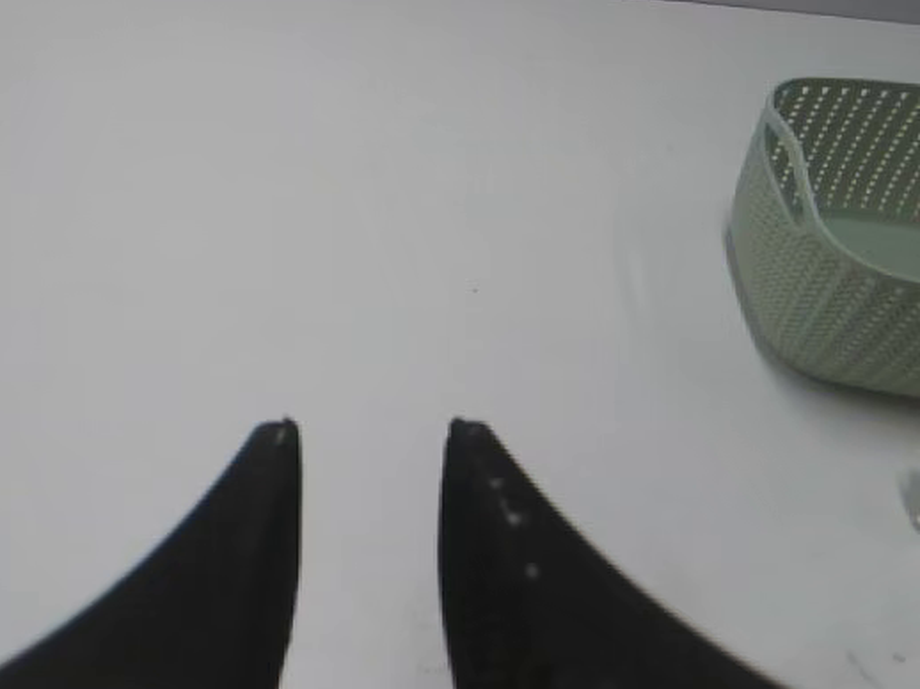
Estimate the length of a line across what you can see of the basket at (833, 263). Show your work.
Physical size ≈ 14.3 cm
Edges: (822, 77), (822, 380)
Size in pixels = 380 − 77 = 303 px
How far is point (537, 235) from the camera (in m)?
0.45
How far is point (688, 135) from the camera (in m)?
0.52
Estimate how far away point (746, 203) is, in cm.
40.7
